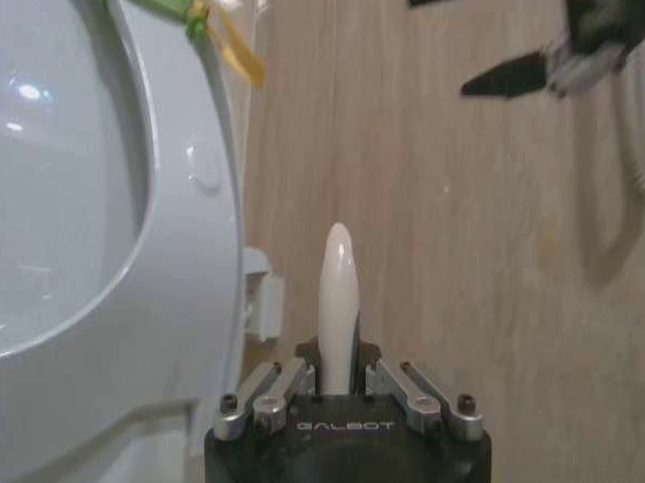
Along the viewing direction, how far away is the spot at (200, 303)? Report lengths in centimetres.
Its depth is about 30.6 centimetres.

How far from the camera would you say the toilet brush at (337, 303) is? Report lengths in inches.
That's 7.2 inches.

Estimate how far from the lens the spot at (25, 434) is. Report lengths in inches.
I'd say 9.0 inches.

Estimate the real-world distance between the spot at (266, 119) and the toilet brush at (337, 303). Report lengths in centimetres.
Best guess: 64.6 centimetres.

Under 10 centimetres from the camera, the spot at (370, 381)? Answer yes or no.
no

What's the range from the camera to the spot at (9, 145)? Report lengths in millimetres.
Roughly 259 millimetres from the viewpoint.

